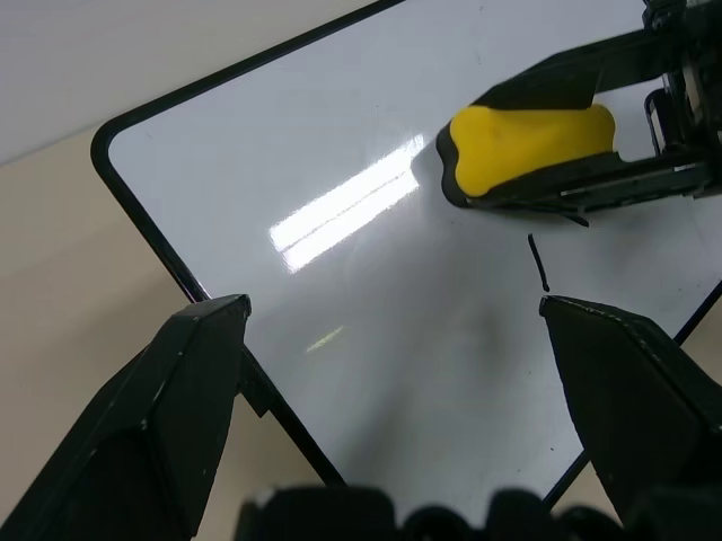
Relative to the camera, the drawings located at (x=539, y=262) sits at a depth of 0.159 m.
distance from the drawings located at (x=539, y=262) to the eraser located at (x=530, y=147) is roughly 0.041 m
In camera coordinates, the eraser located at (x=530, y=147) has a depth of 0.153 m.
